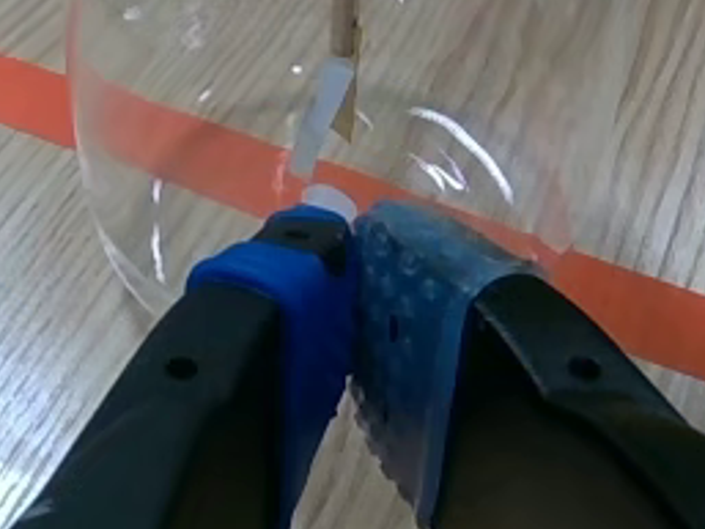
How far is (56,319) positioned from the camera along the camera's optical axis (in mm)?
201

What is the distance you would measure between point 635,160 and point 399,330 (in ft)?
0.413

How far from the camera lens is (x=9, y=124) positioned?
0.762 feet

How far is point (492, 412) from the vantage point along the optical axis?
0.114 metres

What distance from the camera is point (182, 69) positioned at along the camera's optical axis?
155mm

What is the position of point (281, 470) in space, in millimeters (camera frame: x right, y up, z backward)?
(-9, -24, -127)

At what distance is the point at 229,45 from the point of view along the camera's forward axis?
15.1cm

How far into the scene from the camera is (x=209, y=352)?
107mm

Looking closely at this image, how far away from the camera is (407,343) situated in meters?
0.129

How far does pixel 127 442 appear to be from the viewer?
0.093 m

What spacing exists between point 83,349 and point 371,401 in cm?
7.5

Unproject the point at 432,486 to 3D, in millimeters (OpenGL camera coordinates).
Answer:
(9, -26, -131)

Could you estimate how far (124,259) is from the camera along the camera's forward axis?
20.4 centimetres

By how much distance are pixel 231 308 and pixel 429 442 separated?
29 millimetres

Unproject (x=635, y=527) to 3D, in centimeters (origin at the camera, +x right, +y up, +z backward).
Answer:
(2.3, -2.1, -9.1)

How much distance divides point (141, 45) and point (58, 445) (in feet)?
0.239
